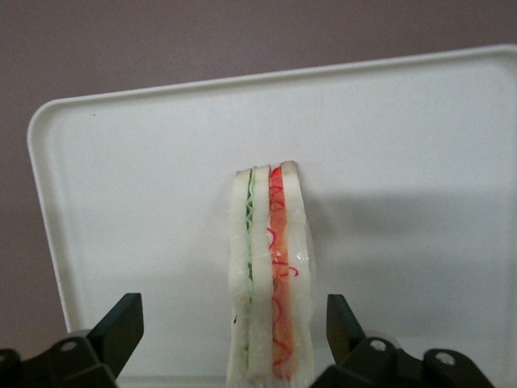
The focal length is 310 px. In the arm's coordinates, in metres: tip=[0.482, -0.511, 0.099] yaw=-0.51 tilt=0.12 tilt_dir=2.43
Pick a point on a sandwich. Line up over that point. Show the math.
Sandwich: pixel (270, 276)
Spot straight below the gripper: (243, 282)
Gap right in the image ≈ 0.016 m
Gap up in the image ≈ 0.003 m
Image right, in the arm's axes = (cos(yaw), sin(yaw)) = (cos(-0.51), sin(-0.51)) = (0.873, -0.488)
Image up, in the arm's axes = (-sin(yaw), cos(yaw)) = (0.488, 0.873)
Move = gap right · image right + gap up · image up = 0.016 · (0.873, -0.488) + 0.003 · (0.488, 0.873) = (0.015, -0.005) m
New position = tip + move = (0.482, -0.511) + (0.015, -0.005) = (0.497, -0.516) m
Length of the move = √(0.015² + (-0.005)²) = 0.016 m
Already lined up (within 0.02 m)? 0.016 < 0.02, so yes
